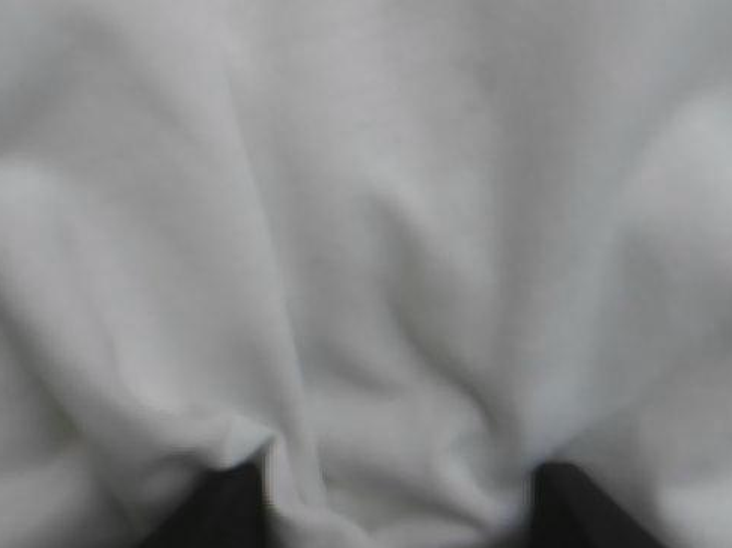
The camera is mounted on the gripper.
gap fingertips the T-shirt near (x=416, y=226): 4.7 cm.
